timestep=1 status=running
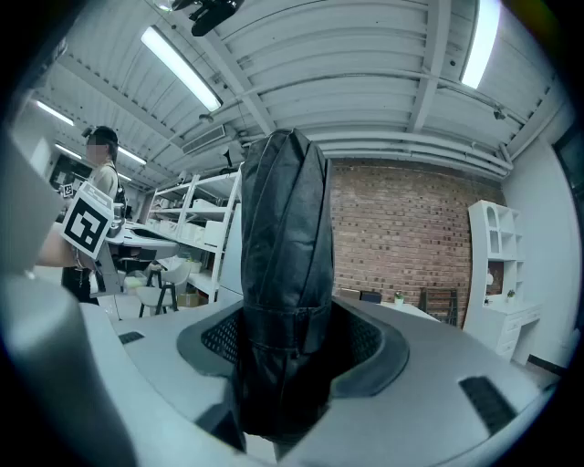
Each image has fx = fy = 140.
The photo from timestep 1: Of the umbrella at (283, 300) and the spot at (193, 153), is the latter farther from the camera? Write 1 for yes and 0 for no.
1
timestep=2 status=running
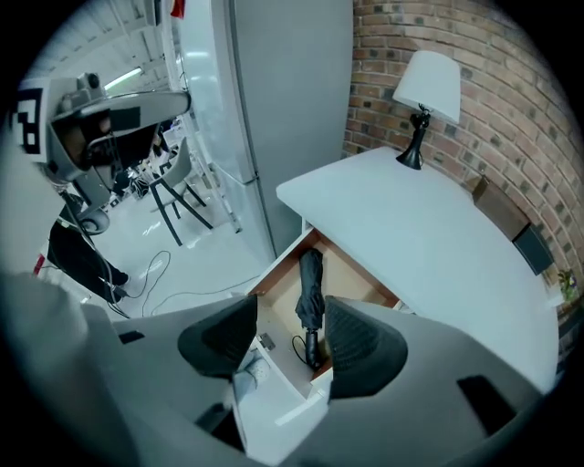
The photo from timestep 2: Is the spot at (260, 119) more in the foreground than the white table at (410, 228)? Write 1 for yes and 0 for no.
0
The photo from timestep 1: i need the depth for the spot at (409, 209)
Roughly 1.285m.
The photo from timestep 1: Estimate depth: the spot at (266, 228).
Maybe 0.069m.
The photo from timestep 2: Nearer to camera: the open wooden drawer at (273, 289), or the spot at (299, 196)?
The spot at (299, 196), it seems.
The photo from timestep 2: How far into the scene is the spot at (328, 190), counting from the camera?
0.285m.
